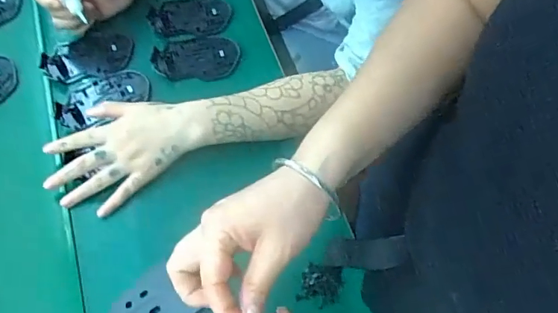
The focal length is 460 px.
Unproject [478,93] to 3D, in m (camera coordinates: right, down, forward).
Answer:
(0.119, -0.038, 0.273)

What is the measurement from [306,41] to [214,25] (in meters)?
0.242

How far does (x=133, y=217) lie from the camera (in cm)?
52.0

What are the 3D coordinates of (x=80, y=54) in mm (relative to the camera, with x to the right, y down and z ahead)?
(-270, -139, 622)

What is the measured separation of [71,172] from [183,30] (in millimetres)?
260

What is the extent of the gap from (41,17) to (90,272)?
37.8 centimetres

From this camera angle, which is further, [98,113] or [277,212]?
[98,113]

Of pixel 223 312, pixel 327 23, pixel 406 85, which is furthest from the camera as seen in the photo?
pixel 327 23

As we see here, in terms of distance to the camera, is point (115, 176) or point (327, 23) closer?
point (115, 176)

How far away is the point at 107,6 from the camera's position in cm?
63.3

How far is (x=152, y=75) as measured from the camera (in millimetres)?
606

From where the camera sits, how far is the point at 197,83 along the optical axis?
61.5 centimetres

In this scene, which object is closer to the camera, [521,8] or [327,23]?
[521,8]

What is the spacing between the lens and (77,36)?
630mm

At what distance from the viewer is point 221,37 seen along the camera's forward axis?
0.652 m

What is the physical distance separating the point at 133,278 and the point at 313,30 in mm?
559

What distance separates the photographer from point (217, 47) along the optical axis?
642mm

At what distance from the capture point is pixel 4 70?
608 mm

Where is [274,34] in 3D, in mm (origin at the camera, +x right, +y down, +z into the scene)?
(-9, -233, 872)

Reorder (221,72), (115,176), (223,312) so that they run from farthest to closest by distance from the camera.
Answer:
1. (221,72)
2. (115,176)
3. (223,312)

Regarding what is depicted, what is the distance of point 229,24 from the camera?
0.668 metres

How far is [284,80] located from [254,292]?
0.322 meters

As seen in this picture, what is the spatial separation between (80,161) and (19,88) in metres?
0.172
